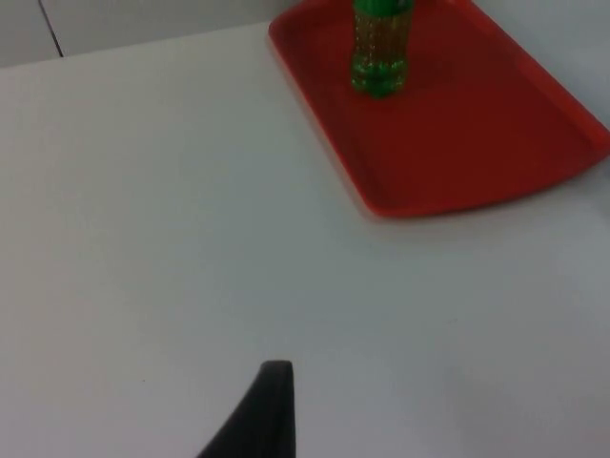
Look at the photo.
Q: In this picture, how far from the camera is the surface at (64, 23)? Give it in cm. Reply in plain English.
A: The surface at (64, 23) lies at roughly 65.8 cm from the camera.
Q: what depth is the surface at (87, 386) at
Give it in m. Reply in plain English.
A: Along the camera's viewing axis, the surface at (87, 386) is 0.423 m out.
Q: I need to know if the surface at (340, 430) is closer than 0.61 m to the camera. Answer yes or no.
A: yes
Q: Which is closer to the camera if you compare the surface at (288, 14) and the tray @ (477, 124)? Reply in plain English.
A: When the surface at (288, 14) and the tray @ (477, 124) are compared by distance to the camera, the closer is the tray @ (477, 124).
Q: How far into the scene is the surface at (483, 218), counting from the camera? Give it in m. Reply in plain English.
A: In camera coordinates, the surface at (483, 218) has a depth of 0.520 m.
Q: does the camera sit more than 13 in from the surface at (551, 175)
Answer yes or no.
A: yes
